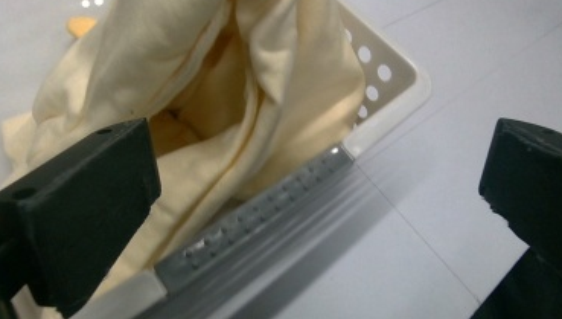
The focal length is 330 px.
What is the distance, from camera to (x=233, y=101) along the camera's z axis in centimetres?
14.5

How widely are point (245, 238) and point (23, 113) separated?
6.94 inches

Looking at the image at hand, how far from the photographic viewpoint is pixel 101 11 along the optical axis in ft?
0.862

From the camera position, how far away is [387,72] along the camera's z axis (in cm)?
16.8

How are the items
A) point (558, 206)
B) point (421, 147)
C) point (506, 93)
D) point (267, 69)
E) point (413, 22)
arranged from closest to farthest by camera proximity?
point (558, 206) → point (267, 69) → point (421, 147) → point (506, 93) → point (413, 22)

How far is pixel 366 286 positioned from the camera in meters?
0.184

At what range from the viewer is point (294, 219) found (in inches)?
7.85

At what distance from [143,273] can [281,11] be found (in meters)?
0.090

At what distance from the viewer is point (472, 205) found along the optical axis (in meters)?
0.218

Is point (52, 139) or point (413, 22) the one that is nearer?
point (52, 139)

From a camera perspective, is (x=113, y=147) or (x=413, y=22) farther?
(x=413, y=22)

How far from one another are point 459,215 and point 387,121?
11.8cm

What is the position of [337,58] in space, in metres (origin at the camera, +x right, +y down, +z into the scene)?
(0.027, -0.048, 0.156)

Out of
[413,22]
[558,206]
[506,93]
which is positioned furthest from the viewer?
[413,22]

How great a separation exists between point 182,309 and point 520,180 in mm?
159

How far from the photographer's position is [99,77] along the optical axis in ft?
0.383

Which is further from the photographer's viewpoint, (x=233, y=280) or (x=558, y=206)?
(x=233, y=280)

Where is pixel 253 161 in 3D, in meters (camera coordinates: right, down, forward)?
(-0.009, 0.001, 0.116)

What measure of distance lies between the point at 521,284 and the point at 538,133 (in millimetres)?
237

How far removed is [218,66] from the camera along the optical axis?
0.458 feet

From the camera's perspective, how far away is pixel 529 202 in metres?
0.072

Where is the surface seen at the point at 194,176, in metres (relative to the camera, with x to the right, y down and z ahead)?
(-0.031, 0.006, 0.120)

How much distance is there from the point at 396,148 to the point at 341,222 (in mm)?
72
